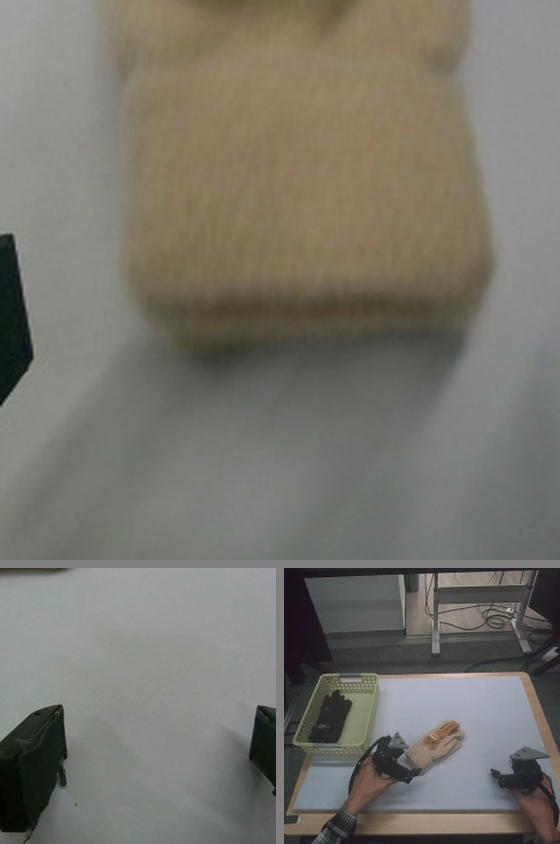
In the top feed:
Q1. Depth estimate for the point at 461,95, please.
A1. 0.16 metres.

Q2. Report the depth value at the cuff near 304,204.
A2. 0.11 metres.

Q3. Would you say the point at 273,528 sits under 0.26 metres away from the camera? Reply YES or NO.
A3. YES.

Q4. Compare the point at 479,395 with the point at 467,255: which one is closer to the camera?
A4. The point at 467,255.

Q5. For the log: distance between the point at 345,441 and the cuff near 304,204?
A5. 0.05 metres.

